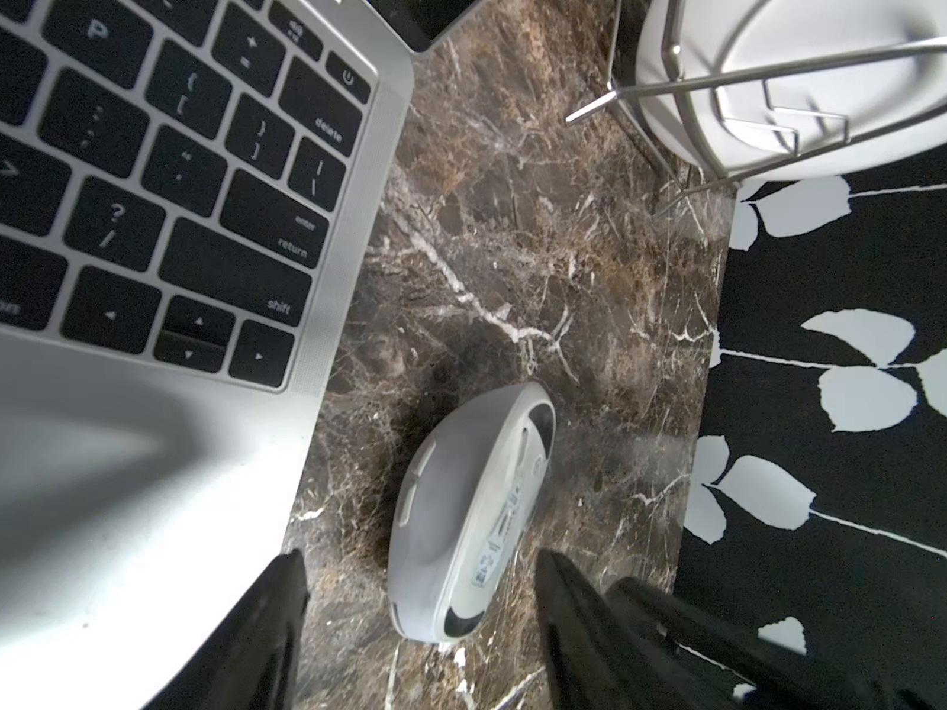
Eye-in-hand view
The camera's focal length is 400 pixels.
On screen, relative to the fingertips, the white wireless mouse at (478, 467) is higher.
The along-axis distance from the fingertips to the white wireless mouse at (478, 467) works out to 5 cm.
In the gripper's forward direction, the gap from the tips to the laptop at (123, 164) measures 4 cm.
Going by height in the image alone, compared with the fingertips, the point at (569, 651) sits lower.
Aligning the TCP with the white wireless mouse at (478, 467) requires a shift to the right.
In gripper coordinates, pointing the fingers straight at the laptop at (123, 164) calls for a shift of 7 cm left and 8 cm up.
